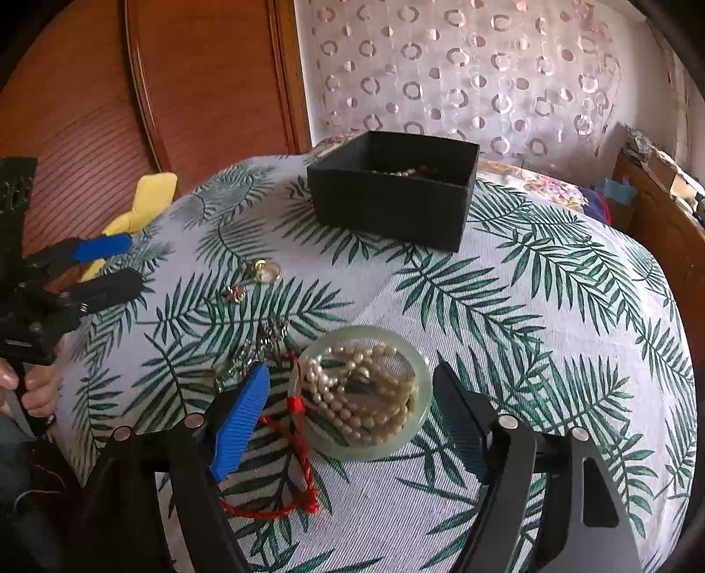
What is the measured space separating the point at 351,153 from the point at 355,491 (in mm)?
274

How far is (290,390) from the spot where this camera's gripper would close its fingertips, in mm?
34

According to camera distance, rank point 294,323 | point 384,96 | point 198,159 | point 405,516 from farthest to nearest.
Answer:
1. point 384,96
2. point 198,159
3. point 294,323
4. point 405,516

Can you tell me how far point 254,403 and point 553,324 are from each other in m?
0.180

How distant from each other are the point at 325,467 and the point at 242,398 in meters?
0.056

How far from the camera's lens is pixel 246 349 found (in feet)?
0.509

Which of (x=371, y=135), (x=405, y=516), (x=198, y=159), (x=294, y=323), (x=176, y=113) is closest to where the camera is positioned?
(x=405, y=516)

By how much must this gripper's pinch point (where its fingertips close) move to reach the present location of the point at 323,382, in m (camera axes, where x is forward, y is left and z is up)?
(0.004, 0.015, -0.007)

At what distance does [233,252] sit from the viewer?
0.226m

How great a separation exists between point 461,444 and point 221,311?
17.0cm

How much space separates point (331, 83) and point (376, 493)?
2351 mm

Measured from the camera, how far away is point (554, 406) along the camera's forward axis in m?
0.109

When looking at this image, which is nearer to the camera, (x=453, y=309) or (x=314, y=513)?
(x=314, y=513)

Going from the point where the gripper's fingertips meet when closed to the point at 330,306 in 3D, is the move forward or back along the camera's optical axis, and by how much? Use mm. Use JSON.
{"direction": "forward", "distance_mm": 44}

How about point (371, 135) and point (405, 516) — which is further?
point (371, 135)

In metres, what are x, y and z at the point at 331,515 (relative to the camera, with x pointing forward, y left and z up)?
(0.091, 0.009, -0.096)

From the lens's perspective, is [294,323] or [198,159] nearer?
[294,323]

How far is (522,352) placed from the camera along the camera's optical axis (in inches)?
5.30

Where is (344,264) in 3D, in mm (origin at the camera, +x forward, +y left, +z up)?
(198, 5, 24)

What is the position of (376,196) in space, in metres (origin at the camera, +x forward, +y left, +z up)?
(0.190, -0.018, 0.073)

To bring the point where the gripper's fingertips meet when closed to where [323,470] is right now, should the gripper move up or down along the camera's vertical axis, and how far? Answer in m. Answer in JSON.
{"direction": "down", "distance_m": 0.044}

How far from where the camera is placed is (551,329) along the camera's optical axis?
14.1 cm

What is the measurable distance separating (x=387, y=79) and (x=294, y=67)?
730 millimetres

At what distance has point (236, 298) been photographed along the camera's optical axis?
185 millimetres

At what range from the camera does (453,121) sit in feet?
4.995

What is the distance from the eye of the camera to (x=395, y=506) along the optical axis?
0.092m

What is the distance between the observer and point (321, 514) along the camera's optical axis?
9.2 centimetres
